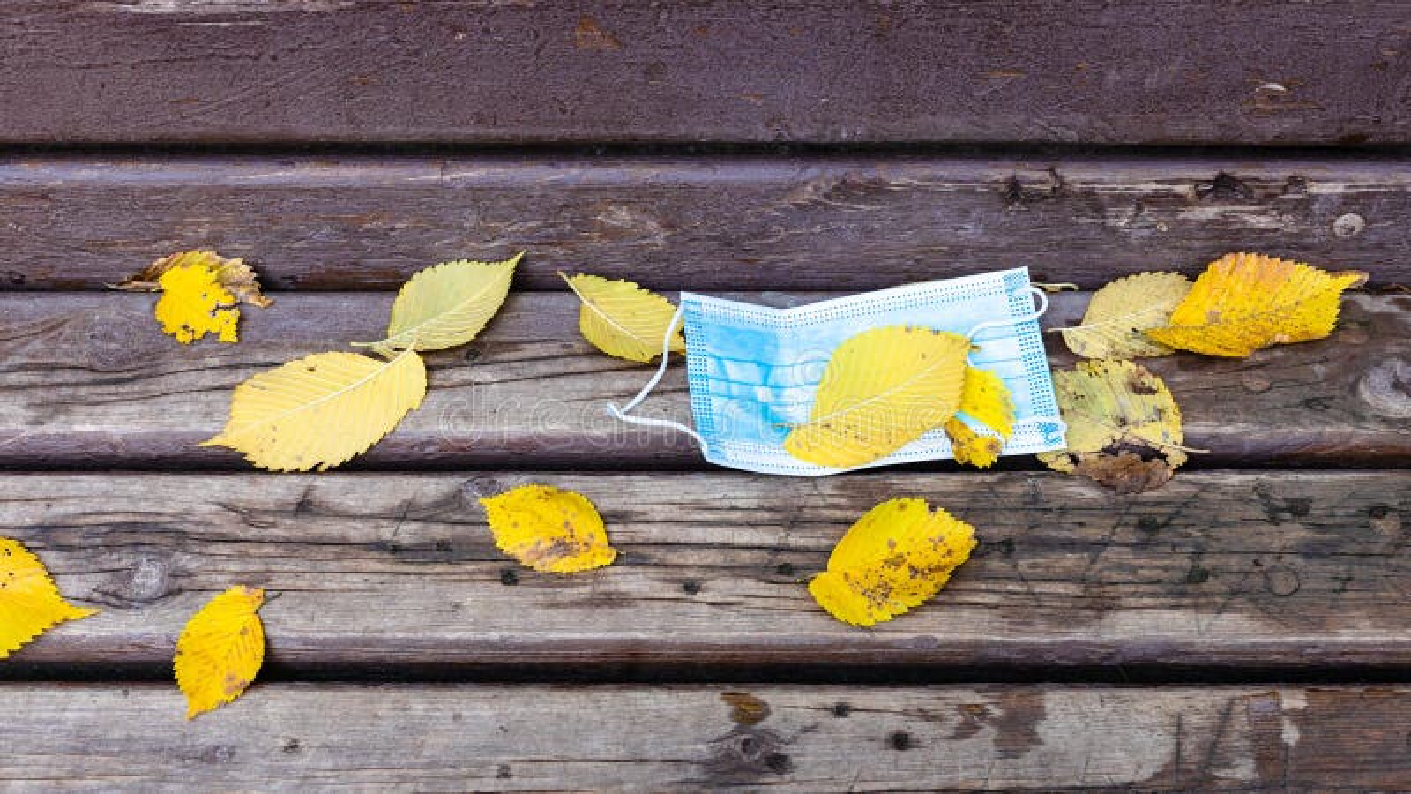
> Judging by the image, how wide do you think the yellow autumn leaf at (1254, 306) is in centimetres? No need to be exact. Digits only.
4
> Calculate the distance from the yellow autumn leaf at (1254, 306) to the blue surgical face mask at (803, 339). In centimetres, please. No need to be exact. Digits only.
21
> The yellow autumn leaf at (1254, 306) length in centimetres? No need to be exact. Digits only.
11
